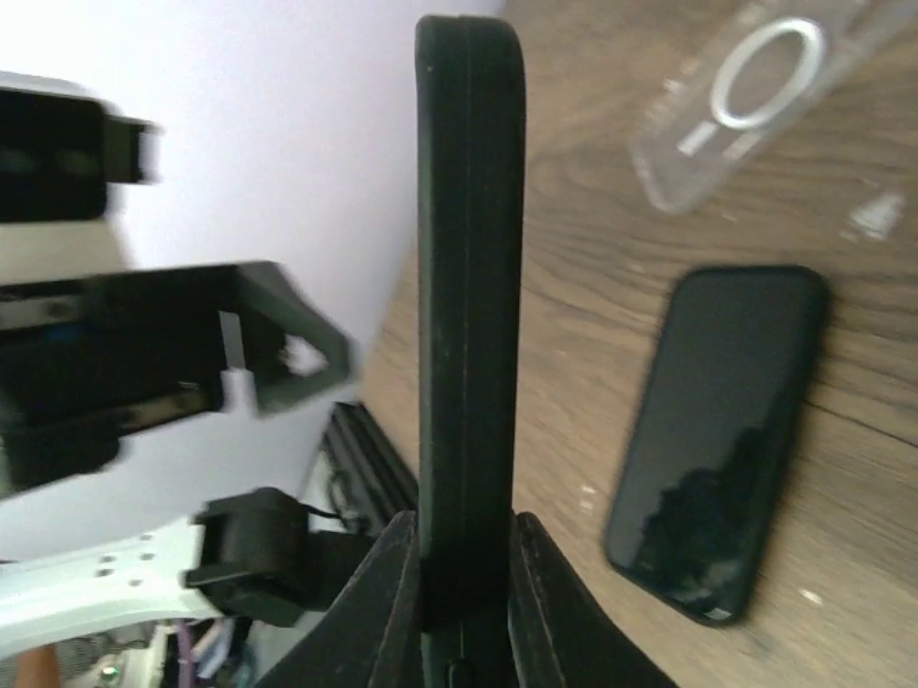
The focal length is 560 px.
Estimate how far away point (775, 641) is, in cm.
20.6
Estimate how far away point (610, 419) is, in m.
0.309
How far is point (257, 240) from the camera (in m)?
0.658
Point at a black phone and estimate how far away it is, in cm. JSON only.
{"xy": [737, 347], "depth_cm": 24.0}
